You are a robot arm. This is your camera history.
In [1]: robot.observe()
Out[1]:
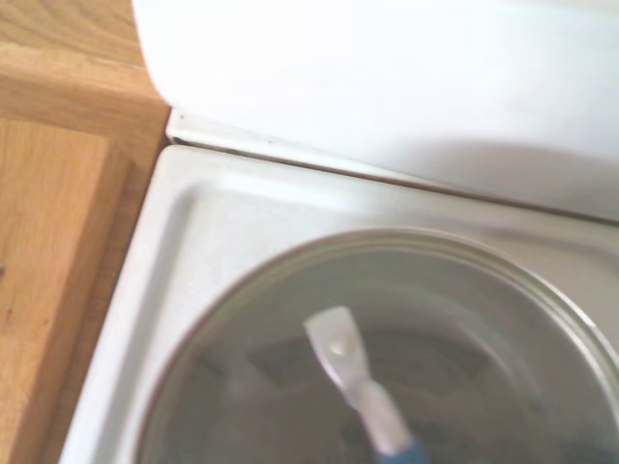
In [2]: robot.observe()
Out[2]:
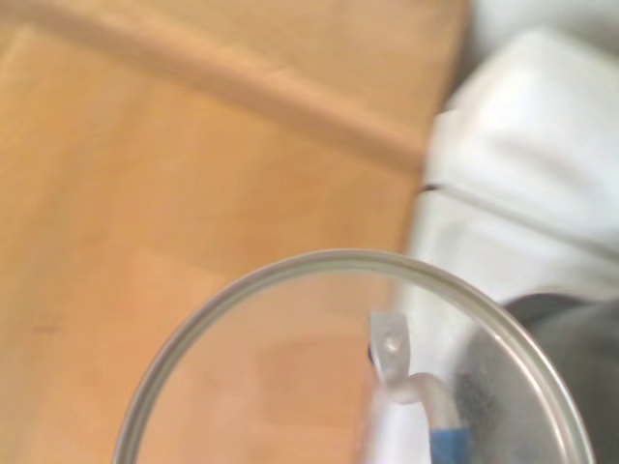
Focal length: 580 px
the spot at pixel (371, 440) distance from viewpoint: 13 in
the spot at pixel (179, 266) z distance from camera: 13 in
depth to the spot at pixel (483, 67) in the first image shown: 9 in
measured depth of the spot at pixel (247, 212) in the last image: 14 in
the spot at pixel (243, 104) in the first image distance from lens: 11 in
